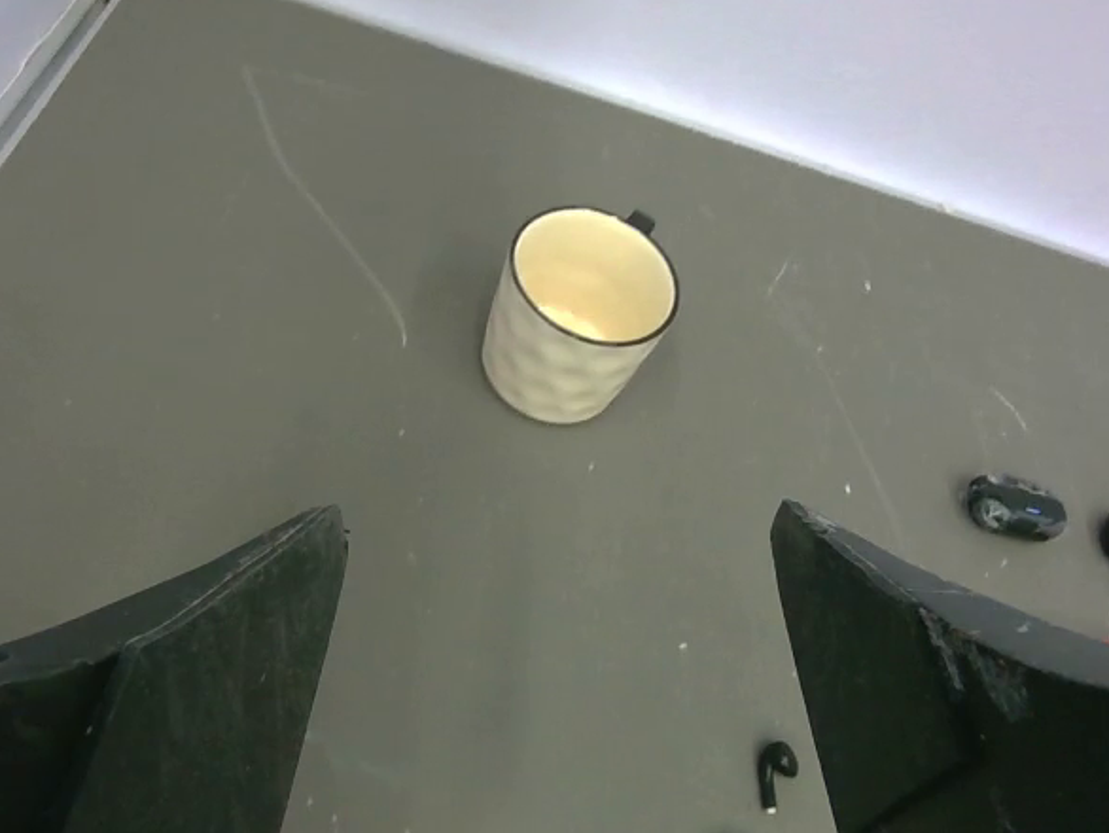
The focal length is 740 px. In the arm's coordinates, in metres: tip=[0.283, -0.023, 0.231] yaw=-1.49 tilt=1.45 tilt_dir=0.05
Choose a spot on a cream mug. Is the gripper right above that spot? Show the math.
Cream mug: at (580, 315)
Spot straight below the gripper: (417, 726)
Gap right in the picture ≈ 0.065 m
Gap up in the picture ≈ 0.220 m
Picture right, in the arm's axes = (cos(yaw), sin(yaw)) = (cos(-1.49), sin(-1.49)) = (0.081, -0.997)
Picture up, in the arm's axes = (-sin(yaw), cos(yaw)) = (0.997, 0.081)
Move = gap right × picture right + gap up × picture up = 0.065 × (0.081, -0.997) + 0.220 × (0.997, 0.081) = (0.225, -0.047) m
Target = tip + move = (0.283, -0.023) + (0.225, -0.047) = (0.508, -0.070) m
Distance to move = √(0.225² + (-0.047)²) = 0.230 m
Lined up (within 0.02 m)? 0.230 ≥ 0.02, so no
